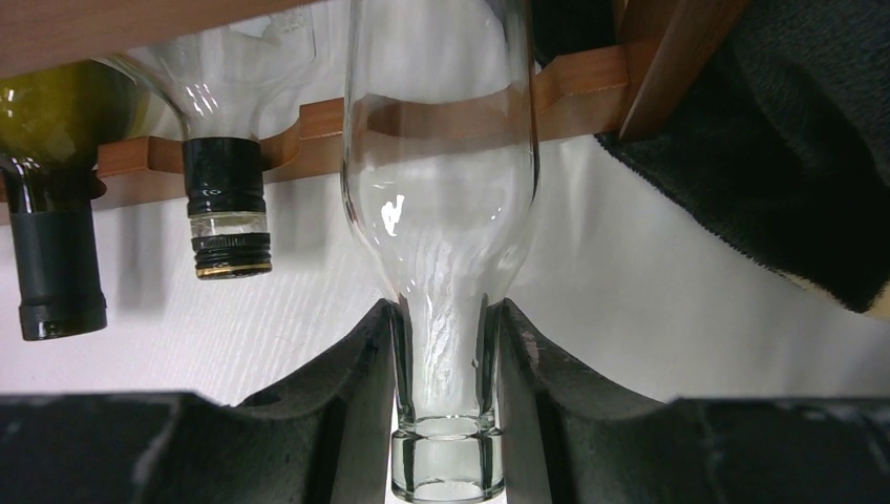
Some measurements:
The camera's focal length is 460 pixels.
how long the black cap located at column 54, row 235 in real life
roughly 5.4 centimetres
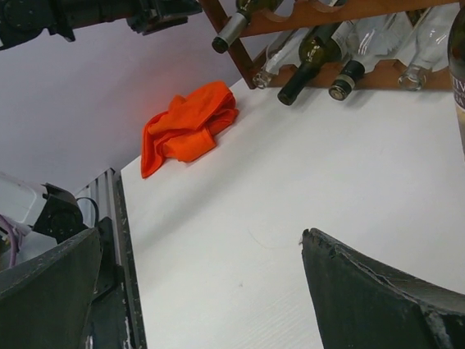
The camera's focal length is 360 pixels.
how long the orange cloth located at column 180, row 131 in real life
roughly 21.2 centimetres
